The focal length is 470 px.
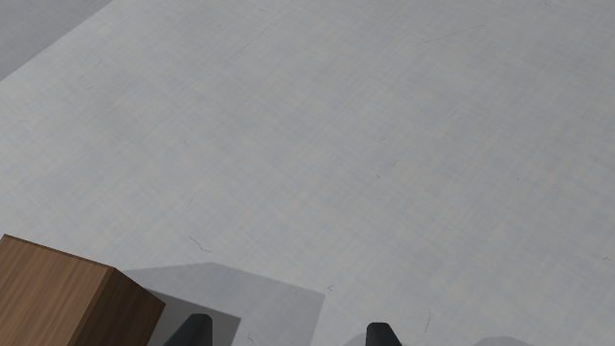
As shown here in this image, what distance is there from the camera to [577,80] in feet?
0.603

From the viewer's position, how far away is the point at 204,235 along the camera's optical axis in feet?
0.559

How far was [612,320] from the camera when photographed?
0.139 m

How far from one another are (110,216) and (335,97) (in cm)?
10.0

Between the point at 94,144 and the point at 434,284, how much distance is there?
14.6 centimetres

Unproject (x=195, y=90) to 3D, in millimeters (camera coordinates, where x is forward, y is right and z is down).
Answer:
(207, -49, -36)

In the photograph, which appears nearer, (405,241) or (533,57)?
(405,241)

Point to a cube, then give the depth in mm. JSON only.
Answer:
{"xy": [67, 300], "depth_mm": 123}

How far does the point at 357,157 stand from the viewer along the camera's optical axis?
0.587 feet

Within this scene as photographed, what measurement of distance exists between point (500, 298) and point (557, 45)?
112 mm

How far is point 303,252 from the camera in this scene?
162 millimetres

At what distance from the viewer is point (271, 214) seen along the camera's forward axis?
0.171 metres

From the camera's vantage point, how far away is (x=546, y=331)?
140 mm

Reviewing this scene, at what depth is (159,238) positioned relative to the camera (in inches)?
6.77

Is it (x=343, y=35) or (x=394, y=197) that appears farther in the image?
(x=343, y=35)

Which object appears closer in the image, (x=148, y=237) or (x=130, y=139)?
(x=148, y=237)

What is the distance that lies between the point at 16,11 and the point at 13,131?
0.281 feet

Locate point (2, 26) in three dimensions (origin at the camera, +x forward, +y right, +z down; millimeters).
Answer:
(248, -160, -77)
